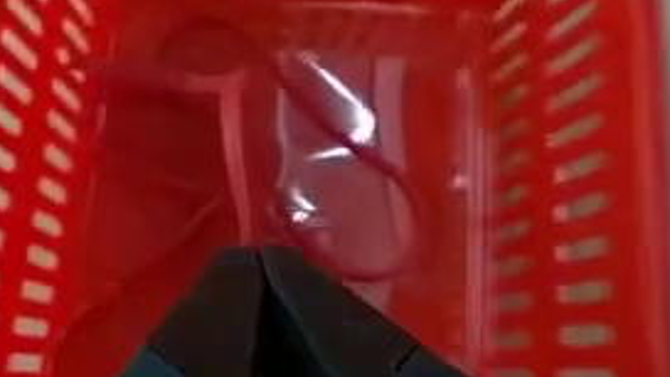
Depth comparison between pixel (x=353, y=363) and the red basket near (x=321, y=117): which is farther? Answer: The red basket near (x=321, y=117).
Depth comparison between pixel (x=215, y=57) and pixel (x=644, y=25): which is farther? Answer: Pixel (x=215, y=57).
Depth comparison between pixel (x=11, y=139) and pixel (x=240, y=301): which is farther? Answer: Pixel (x=11, y=139).
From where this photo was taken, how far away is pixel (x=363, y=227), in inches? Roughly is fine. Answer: Roughly 7 inches.
